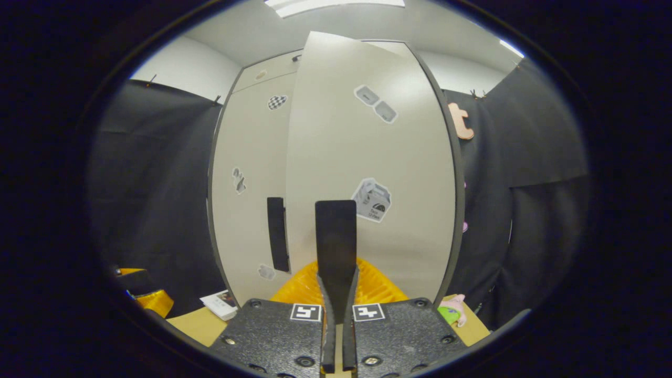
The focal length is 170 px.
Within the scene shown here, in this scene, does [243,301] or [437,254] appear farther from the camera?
[243,301]

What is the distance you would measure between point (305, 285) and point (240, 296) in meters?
0.413

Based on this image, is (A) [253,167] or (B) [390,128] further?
(A) [253,167]

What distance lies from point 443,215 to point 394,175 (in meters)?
0.098

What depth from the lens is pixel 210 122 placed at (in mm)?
751

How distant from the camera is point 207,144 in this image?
761 millimetres

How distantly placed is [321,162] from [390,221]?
0.117m

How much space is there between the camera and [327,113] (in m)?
0.202

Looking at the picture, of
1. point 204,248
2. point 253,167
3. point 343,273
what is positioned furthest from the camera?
point 204,248

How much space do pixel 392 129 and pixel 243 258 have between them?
387 mm

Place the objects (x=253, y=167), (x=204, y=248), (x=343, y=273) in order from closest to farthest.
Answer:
(x=343, y=273) → (x=253, y=167) → (x=204, y=248)

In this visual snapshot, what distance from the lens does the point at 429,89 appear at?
20.5 centimetres

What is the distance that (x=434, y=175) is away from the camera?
200 millimetres

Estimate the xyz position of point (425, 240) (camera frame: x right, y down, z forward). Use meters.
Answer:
(0.119, 0.073, 0.198)

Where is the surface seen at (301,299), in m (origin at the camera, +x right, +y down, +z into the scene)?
(-0.020, 0.067, 0.075)

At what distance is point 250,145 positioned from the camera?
28.9cm

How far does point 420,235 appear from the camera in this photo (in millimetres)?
198

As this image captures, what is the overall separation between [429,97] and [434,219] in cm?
21.8

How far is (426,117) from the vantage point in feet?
0.664

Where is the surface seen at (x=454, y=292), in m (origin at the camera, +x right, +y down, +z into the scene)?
(0.656, 0.630, 0.603)

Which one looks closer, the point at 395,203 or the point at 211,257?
the point at 395,203

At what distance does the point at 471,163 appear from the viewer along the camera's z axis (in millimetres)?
608

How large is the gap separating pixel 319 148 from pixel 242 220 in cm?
22.5
